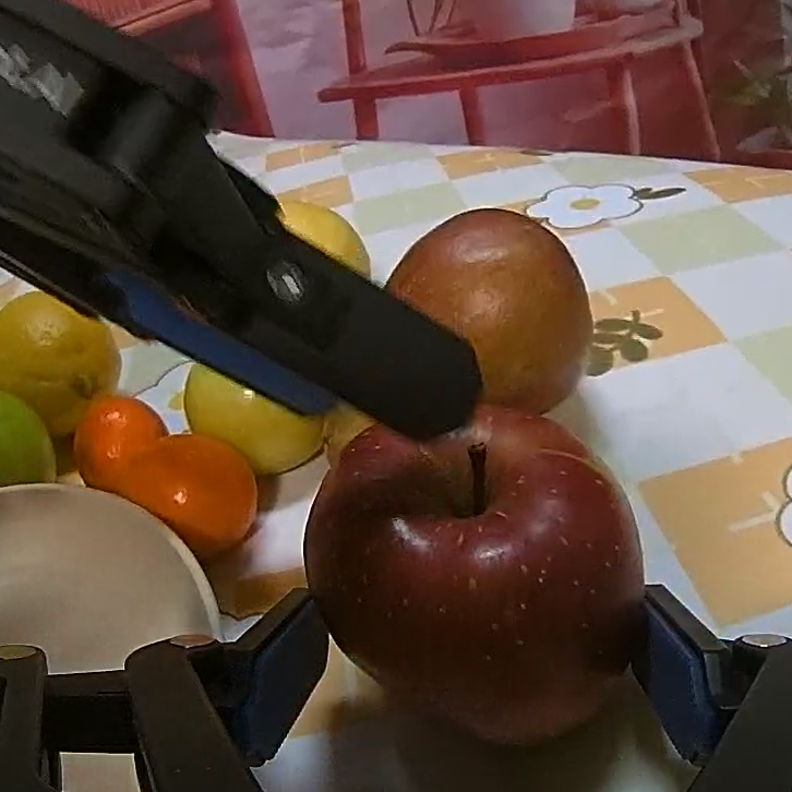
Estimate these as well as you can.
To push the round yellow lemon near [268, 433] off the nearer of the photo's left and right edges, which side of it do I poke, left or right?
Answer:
right
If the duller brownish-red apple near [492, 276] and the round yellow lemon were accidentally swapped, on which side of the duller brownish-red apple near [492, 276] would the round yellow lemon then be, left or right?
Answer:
right
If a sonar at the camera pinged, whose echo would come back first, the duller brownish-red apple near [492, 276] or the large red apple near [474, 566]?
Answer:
the large red apple
